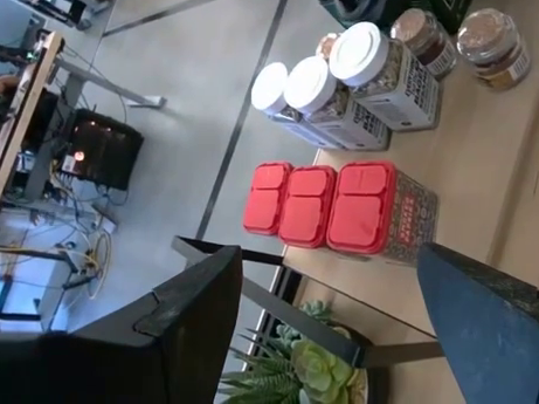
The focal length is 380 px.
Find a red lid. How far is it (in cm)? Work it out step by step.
Position in the image: (366, 185)
Edge pixels: (354, 252), (370, 162)
Size in pixels = √((370 - 354)² + (252 - 162)²) = 91 px
Physical size ≈ 6.4 cm
Depth = focal length × physical size / size in pixels = 380 × 6.4 / 91 = 26.7 cm
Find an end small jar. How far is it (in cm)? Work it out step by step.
Position in the image: (491, 45)
Edge pixels: (469, 61), (520, 36)
Size in pixels = √((520 - 469)² + (61 - 36)²) = 57 px
Physical size ≈ 3.8 cm
Depth = focal length × physical size / size in pixels = 380 × 3.8 / 57 = 25.3 cm
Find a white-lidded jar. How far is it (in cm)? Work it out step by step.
Position in the image: (394, 87)
Edge pixels: (362, 104), (414, 56)
Size in pixels = √((414 - 362)² + (104 - 56)²) = 71 px
Physical size ≈ 5.3 cm
Depth = focal length × physical size / size in pixels = 380 × 5.3 / 71 = 28.4 cm
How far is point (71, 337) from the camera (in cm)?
3.9
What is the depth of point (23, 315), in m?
3.258
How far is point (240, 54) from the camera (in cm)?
238.3
